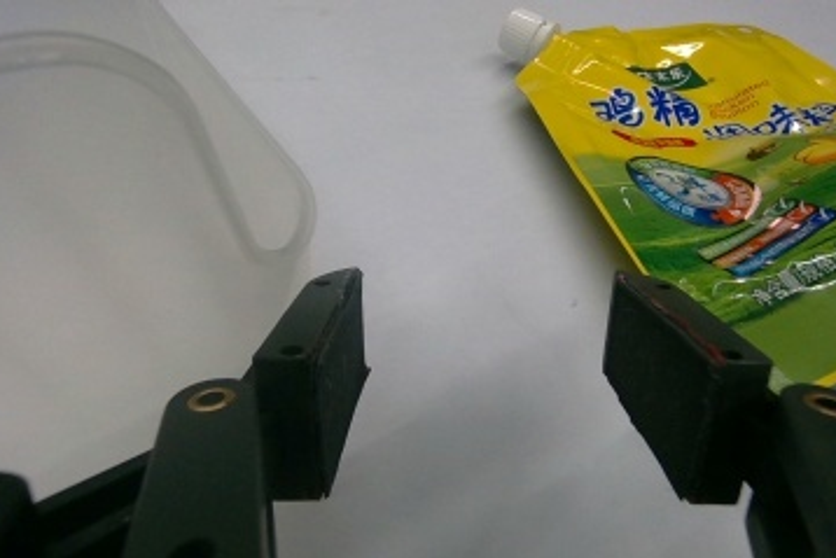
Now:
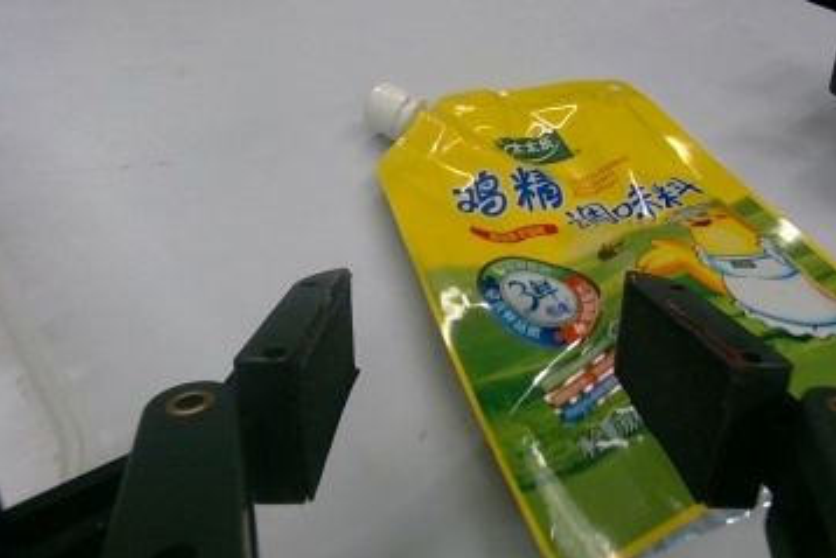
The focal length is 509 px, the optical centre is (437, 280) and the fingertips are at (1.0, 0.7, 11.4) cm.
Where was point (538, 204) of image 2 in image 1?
[674, 120]
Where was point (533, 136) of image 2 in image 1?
[663, 67]
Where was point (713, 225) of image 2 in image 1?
out of view
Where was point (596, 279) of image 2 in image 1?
[748, 175]
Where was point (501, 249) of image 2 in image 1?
[643, 150]
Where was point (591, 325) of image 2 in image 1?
[749, 210]
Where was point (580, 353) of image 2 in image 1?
[740, 229]
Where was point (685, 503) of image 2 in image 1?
out of view
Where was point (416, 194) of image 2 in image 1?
[557, 101]
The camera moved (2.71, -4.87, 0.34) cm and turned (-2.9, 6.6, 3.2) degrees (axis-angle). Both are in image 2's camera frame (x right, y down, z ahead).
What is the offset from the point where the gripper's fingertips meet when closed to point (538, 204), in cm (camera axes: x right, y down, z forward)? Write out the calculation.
Same point in image 1: (674, 120)
Lens distortion: small
Corrected for the turn = (674, 120) rotated by (2.9, -6.6, -3.2) degrees = (600, 88)
Disparity in y = 88 - 204 = -116 px
Pixels from centre = 88 - 280 = -192 px
Depth = (focal length * move down - pixels from centre * move ahead) / disparity = (509 * (-4.87) - (-192) * 0.34) / (-116) = (-2478.83 - (-65.28)) / (-116) = -2413.55 / (-116) = 20.8 cm
Right of the camera = (x - centre x) * depth / focal length = (538 - 437) * 20.8 / 509 = 4.1 cm
Down from the camera = (y - centre y) * depth / focal length = (204 - 280) * 20.8 / 509 = -3.1 cm
From the fingertips = (right, down, depth) - fingertips = (4.1, -3.1, 20.8) - (1.0, 0.7, 11.4) = (3.1, -3.8, 9.4) cm
If I closed now, would that point be between the fingertips? no
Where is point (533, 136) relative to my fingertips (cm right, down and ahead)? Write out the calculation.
Same point in image 1: (663, 67)
Lens distortion: small
Corrected for the turn = (663, 67) rotated by (2.9, -6.6, -3.2) degrees = (588, 35)
Disparity in y = 35 - 136 = -101 px
Pixels from centre = 35 - 280 = -245 px
Depth = (focal length * move down - pixels from centre * move ahead) / disparity = (509 * (-4.87) - (-245) * 0.34) / (-101) = (-2478.83 - (-83.3)) / (-101) = -2395.53 / (-101) = 23.7 cm
Right of the camera = (x - centre x) * depth / focal length = (533 - 437) * 23.7 / 509 = 4.5 cm
Down from the camera = (y - centre y) * depth / focal length = (136 - 280) * 23.7 / 509 = -6.7 cm
From the fingertips = (right, down, depth) - fingertips = (4.5, -6.7, 23.7) - (1.0, 0.7, 11.4) = (3.5, -7.4, 12.3) cm
If I closed now, would that point be between the fingertips? no
